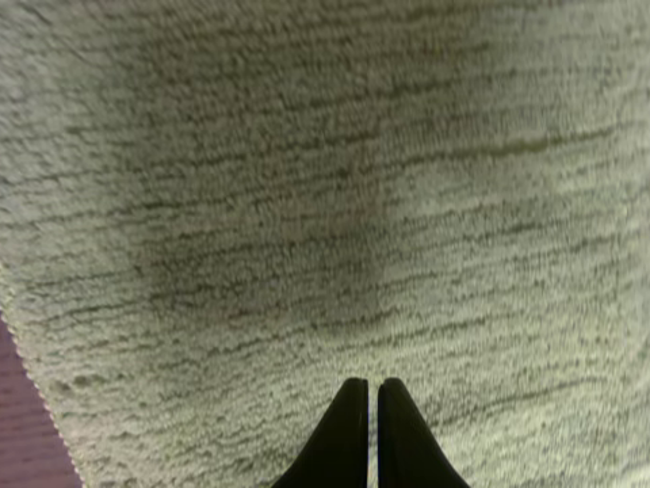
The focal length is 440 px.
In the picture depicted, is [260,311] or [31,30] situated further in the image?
[260,311]

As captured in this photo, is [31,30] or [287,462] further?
[287,462]

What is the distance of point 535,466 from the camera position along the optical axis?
0.456 ft

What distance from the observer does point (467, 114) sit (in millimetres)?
100

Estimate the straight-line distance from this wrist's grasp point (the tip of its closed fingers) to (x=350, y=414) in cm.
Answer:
2.1

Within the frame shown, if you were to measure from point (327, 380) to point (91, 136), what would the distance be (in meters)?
0.078

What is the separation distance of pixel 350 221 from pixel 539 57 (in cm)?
5.9

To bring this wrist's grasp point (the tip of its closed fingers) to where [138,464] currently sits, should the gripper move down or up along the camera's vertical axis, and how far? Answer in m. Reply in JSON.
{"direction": "down", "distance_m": 0.022}

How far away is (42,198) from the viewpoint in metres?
0.094

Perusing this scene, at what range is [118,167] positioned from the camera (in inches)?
3.70

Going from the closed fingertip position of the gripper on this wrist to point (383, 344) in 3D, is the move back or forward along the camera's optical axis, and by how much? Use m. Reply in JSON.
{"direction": "forward", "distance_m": 0.021}

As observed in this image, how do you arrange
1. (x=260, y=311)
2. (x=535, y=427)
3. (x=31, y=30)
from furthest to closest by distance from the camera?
(x=535, y=427) → (x=260, y=311) → (x=31, y=30)

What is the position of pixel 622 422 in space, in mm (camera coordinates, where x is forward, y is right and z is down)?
(139, 101, 61)

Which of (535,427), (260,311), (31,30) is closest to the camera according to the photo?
(31,30)

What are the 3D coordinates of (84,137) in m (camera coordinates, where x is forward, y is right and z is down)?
(0.091, -0.047, -0.021)

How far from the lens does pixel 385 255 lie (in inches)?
4.27

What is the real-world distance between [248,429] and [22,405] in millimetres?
52

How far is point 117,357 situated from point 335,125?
7.3cm

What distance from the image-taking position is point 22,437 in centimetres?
11.0

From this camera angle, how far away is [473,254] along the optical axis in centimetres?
11.2

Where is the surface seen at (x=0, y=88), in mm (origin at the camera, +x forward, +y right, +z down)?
(87, -60, -29)

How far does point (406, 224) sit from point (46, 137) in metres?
0.077

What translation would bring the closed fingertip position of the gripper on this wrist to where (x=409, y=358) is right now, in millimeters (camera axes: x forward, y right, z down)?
(23, 14, -3)

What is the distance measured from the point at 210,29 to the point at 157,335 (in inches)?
2.68

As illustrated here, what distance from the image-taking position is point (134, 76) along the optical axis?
89 millimetres

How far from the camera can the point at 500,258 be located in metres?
0.113

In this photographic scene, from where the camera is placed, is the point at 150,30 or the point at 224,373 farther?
the point at 224,373
